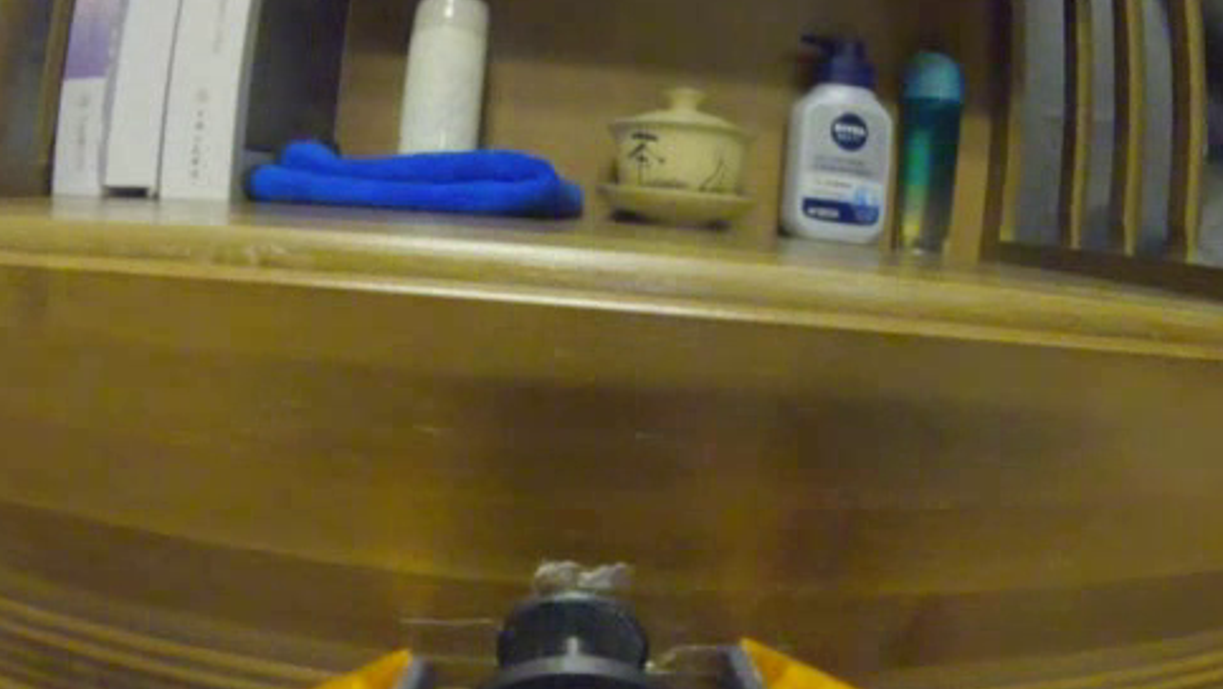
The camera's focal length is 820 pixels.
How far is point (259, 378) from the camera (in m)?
0.137
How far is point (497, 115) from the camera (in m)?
0.489
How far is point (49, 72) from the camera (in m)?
0.323
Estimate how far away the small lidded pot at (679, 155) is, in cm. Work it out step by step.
True size ≈ 7.0 cm
Edges: (613, 154), (744, 162)
Apparent size = sqrt((744 - 613)^2 + (162 - 154)^2) = 131 px
Distance from the camera = focal length * true size / apparent size = 820 * 7.0 / 131 = 43.8 cm
